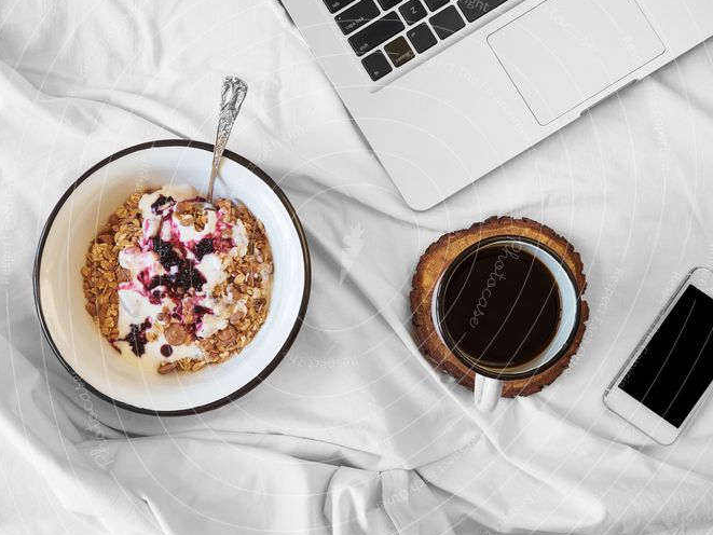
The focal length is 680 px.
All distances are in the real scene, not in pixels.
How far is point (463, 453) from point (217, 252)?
24cm

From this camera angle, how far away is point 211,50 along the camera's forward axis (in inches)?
21.2

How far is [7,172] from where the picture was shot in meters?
0.51

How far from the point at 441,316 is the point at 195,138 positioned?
0.24 metres

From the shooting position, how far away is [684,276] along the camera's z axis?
0.54 m

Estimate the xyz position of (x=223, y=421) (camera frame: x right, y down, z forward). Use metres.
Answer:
(-0.10, 0.12, 0.51)

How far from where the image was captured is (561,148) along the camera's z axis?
1.76ft

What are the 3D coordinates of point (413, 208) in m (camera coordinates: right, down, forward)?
(0.04, -0.04, 0.52)

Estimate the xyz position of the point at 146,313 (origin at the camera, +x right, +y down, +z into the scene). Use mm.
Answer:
(-148, 32, 477)

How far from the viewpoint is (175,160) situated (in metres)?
0.47

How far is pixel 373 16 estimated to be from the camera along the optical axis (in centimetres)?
51

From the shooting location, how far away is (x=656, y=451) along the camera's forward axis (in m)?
0.53

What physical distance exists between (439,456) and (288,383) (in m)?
0.13

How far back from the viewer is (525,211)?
53 cm

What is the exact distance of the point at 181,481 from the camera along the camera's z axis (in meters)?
0.50

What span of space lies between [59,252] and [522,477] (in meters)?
0.38

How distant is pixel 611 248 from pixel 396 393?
20 cm

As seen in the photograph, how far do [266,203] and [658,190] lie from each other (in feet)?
1.01
